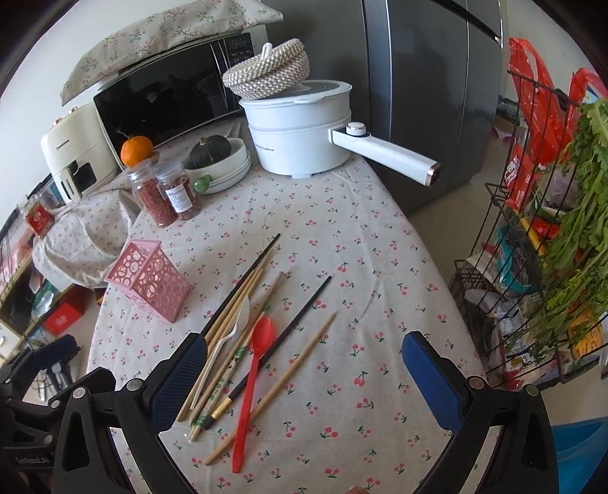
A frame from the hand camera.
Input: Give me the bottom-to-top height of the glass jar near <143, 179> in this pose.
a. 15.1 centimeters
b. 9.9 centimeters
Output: a
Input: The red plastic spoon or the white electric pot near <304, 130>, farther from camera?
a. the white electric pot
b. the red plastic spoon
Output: a
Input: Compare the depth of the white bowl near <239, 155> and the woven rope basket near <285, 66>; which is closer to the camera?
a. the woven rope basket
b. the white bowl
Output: a
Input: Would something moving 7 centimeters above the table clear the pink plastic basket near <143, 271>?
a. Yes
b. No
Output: b
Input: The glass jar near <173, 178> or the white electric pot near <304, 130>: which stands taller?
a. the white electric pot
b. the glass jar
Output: a
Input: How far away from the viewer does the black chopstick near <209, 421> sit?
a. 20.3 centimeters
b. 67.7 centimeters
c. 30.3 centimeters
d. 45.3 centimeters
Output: a
